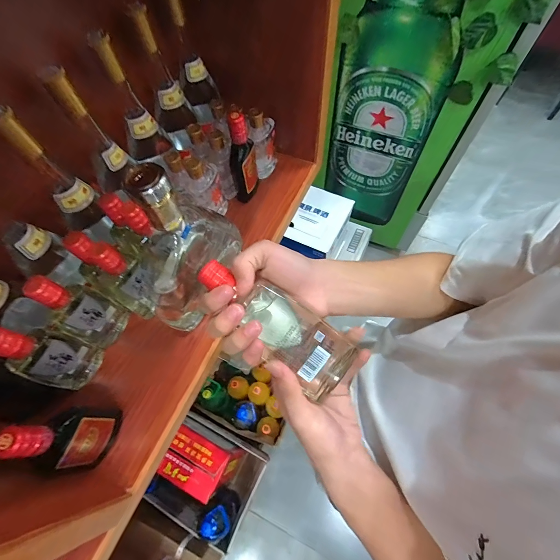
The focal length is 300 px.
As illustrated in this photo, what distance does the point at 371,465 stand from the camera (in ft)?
0.984

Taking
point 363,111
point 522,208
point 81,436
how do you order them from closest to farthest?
point 81,436, point 363,111, point 522,208

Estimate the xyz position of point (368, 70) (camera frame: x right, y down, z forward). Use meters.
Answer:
(0.300, -0.712, 1.006)

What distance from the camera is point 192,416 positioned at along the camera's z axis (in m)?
1.068

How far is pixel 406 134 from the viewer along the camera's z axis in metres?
1.143

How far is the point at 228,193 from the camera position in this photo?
22.67 inches

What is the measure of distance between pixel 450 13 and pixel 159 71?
83.7 centimetres

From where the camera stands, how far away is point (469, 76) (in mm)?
866

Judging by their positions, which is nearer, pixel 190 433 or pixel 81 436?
pixel 81 436

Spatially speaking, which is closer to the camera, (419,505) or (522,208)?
(419,505)

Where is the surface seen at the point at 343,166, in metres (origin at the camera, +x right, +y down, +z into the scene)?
(0.303, -0.539, 1.409)

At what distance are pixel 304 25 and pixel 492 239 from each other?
0.405 metres

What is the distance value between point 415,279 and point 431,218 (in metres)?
1.916

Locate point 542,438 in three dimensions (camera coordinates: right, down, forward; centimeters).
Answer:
(17.7, 10.7, 20.0)

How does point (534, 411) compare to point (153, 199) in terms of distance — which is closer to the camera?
point (534, 411)

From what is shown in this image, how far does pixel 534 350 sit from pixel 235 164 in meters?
0.469

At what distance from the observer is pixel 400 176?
133.2 centimetres

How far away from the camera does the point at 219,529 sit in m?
0.858

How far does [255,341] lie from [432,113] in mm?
1150

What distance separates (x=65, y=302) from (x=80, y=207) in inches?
4.93

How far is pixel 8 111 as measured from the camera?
299 millimetres

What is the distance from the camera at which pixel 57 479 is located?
1.086ft

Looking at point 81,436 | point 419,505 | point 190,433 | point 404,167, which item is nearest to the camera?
point 419,505
